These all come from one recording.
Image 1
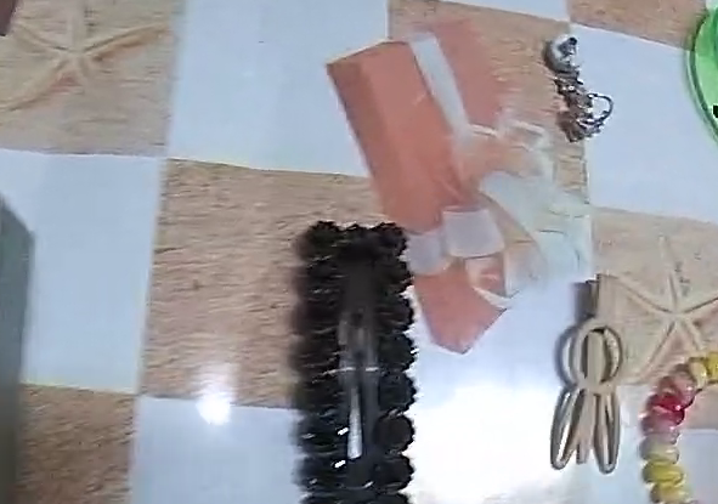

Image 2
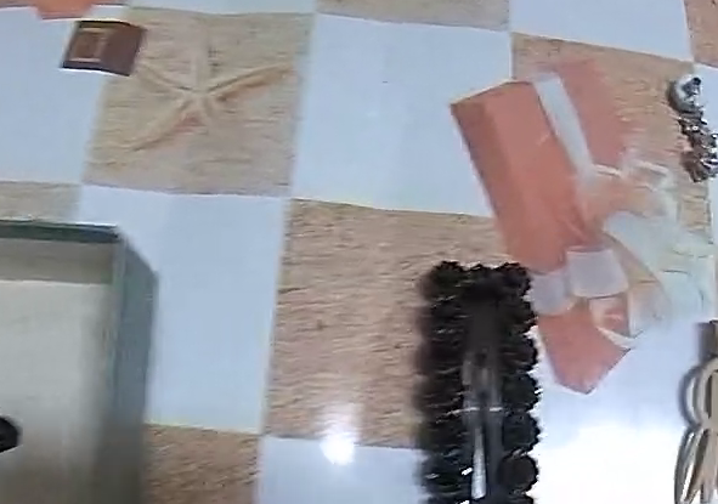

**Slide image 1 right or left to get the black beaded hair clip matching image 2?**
right

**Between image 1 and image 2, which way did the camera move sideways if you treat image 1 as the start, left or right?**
left

